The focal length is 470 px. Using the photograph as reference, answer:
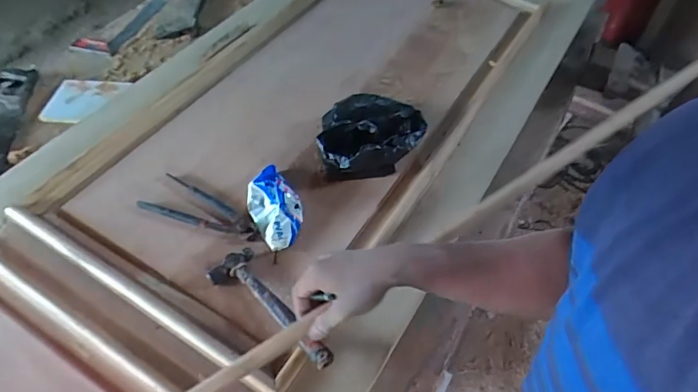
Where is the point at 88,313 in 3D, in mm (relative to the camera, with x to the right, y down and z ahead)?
(-388, 175, 707)

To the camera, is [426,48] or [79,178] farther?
[426,48]

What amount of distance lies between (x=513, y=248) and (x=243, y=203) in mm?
504

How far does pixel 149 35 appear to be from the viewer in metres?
1.347

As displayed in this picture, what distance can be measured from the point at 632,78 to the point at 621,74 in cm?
3.1

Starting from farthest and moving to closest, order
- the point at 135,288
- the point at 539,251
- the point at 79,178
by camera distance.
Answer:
the point at 79,178, the point at 135,288, the point at 539,251

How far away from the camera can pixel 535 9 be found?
4.311 feet

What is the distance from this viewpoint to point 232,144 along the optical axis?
0.961 m

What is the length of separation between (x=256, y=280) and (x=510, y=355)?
117.8 centimetres

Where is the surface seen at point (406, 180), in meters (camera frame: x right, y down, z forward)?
(0.108, -0.030, 0.890)

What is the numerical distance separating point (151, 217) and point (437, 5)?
0.933 metres

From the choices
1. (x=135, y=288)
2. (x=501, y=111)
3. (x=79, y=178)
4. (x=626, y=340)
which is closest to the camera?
(x=626, y=340)

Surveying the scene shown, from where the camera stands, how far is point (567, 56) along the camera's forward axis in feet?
3.933

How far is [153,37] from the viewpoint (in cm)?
134.3

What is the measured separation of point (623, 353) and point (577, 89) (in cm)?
108.0

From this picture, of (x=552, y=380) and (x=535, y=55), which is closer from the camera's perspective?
(x=552, y=380)

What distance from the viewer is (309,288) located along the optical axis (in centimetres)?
58.7

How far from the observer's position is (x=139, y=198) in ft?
2.760

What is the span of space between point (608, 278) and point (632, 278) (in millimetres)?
20

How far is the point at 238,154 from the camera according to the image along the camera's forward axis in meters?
0.962

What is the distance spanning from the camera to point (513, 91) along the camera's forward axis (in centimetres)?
108.0

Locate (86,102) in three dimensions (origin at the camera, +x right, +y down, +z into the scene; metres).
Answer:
(-0.640, -0.229, 1.158)

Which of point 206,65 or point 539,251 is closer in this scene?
point 539,251
